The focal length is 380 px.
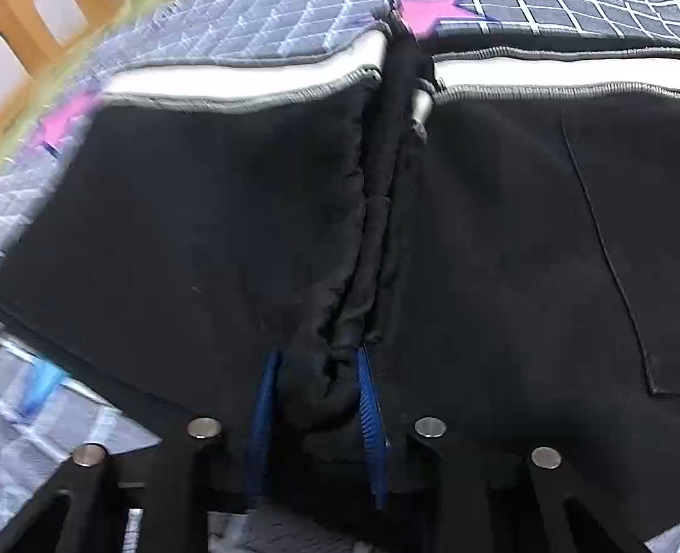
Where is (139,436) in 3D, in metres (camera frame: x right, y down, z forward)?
(-0.084, 0.069, 0.137)

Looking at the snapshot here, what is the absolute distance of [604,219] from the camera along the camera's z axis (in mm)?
129

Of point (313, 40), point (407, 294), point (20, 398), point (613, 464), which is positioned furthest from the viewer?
point (313, 40)

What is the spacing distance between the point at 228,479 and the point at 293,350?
2.21 inches

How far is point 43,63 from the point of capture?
544mm

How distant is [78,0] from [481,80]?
99.8 centimetres

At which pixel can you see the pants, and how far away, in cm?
(499,240), 13.7 cm

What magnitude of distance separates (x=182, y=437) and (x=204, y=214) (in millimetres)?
122

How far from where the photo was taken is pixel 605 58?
0.168 metres

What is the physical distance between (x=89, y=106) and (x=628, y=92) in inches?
21.27

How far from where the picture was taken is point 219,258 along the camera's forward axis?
157mm

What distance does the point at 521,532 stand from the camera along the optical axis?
0.058 m

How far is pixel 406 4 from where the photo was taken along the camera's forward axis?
284 millimetres

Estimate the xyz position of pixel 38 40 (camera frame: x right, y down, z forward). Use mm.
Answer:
(-647, -505, 513)

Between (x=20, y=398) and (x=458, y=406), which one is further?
(x=20, y=398)

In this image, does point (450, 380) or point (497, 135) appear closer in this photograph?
point (450, 380)

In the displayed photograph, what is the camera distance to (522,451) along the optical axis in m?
0.099

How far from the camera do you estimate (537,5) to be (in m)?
0.241
